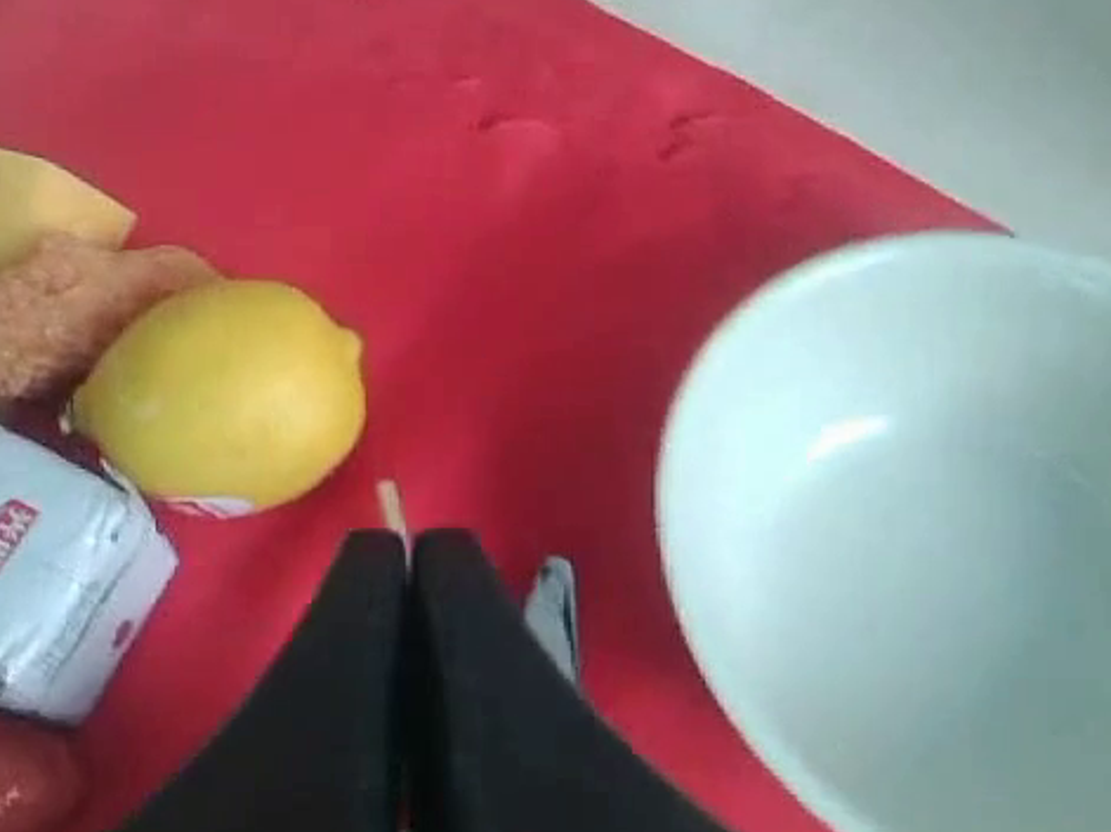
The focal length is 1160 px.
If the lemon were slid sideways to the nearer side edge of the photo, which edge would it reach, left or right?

left

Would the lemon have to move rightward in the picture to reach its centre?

yes

